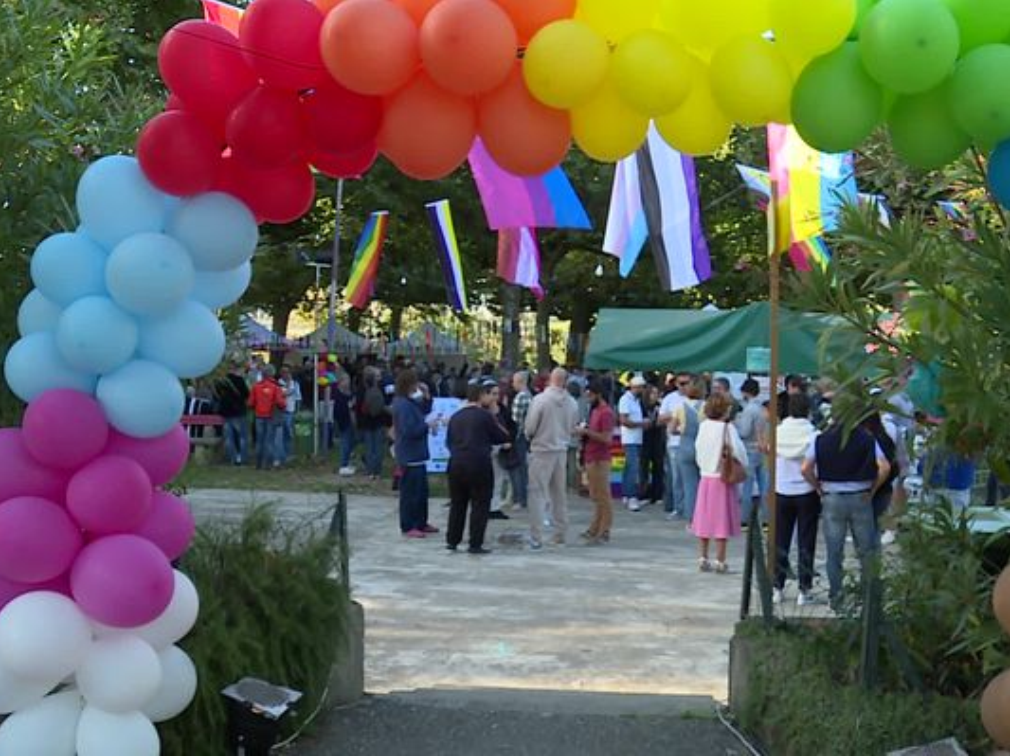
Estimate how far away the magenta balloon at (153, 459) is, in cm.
433.6
